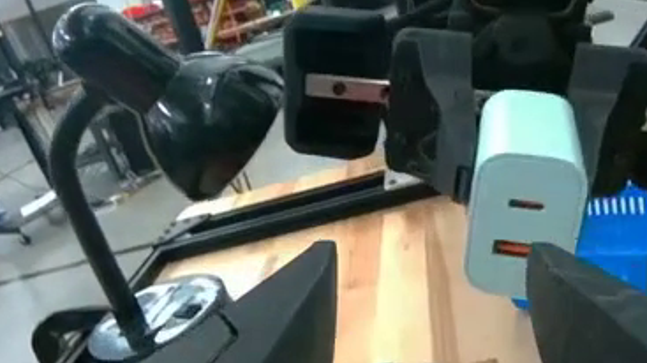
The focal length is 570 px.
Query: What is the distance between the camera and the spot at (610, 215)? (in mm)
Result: Roughly 449 millimeters from the viewpoint.
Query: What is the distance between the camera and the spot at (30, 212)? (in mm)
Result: Roughly 3967 millimeters from the viewpoint.
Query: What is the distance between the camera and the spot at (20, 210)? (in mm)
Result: Roughly 3995 millimeters from the viewpoint.
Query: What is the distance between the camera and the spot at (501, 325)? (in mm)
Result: Roughly 392 millimeters from the viewpoint.
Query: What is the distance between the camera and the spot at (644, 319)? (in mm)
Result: Roughly 70 millimeters from the viewpoint.
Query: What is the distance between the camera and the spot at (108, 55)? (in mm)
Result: Roughly 409 millimeters from the viewpoint.
